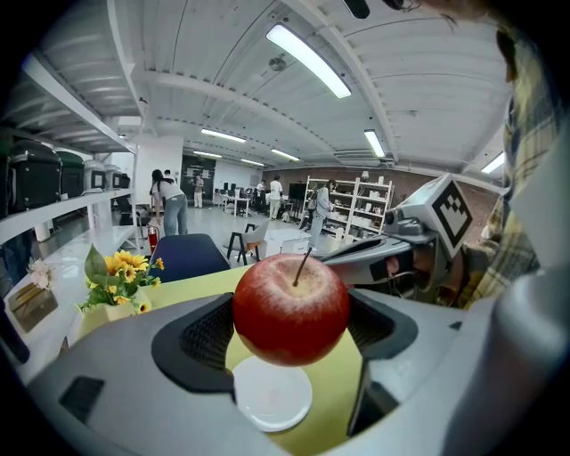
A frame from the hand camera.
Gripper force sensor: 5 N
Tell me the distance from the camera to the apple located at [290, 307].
About 7 cm from the camera.
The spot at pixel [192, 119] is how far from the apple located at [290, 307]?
About 479 cm.
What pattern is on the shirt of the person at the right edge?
Plaid
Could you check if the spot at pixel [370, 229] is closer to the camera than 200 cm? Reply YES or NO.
NO
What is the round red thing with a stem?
An apple
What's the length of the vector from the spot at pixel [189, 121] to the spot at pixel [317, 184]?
I'd say 470 cm.
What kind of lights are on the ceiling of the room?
Long white strip lights
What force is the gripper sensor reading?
5 N
